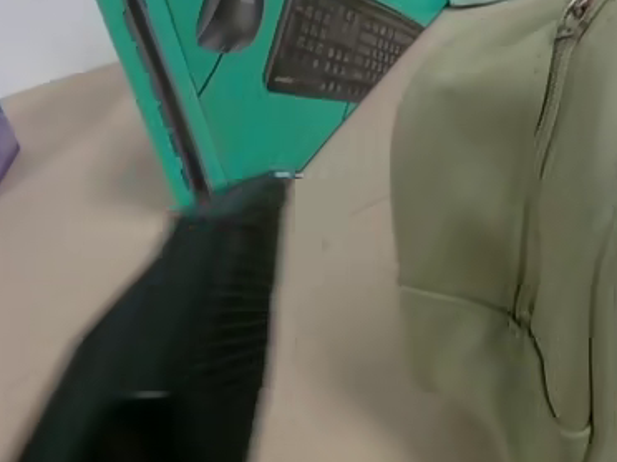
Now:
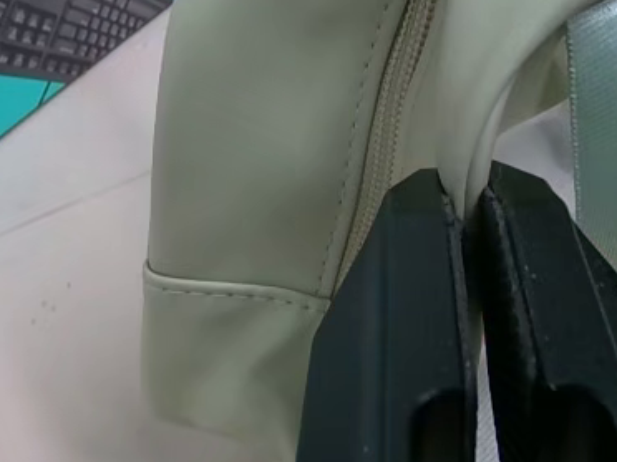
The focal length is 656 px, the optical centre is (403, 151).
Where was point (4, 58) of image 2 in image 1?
[323, 86]
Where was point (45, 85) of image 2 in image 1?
[345, 104]
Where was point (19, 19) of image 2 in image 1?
[330, 54]
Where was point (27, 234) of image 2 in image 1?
[357, 216]
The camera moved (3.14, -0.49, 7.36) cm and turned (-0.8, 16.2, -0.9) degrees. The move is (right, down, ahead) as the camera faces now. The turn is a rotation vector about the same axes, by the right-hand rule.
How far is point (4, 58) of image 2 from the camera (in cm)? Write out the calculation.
Same point in image 1: (323, 86)
Lens distortion: too large to triangulate
Estimated depth: about 33.0 cm
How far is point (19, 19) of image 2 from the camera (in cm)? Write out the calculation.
Same point in image 1: (330, 54)
Lens distortion: too large to triangulate
Estimated depth: about 33.9 cm
